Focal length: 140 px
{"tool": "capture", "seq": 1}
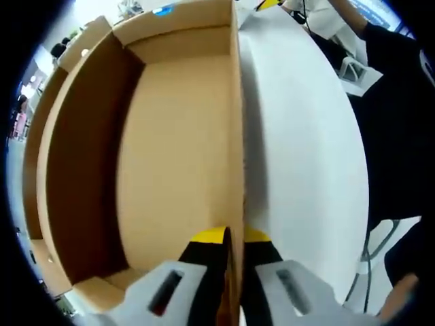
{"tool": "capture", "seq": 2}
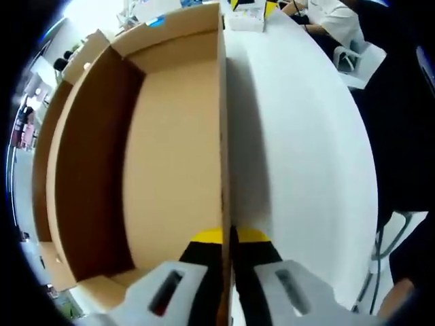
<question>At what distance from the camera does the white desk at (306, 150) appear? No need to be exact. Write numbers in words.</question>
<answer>One hundred thirty-three millimetres.</answer>
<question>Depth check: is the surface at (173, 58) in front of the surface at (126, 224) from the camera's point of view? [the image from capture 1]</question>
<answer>No.</answer>
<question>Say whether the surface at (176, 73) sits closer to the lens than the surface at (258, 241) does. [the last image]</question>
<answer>No.</answer>
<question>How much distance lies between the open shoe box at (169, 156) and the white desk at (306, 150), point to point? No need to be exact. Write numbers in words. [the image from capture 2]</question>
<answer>One hundred forty-one millimetres.</answer>
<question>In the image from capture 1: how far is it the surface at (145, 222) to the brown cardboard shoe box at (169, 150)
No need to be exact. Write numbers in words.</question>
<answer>Eighty-three millimetres.</answer>
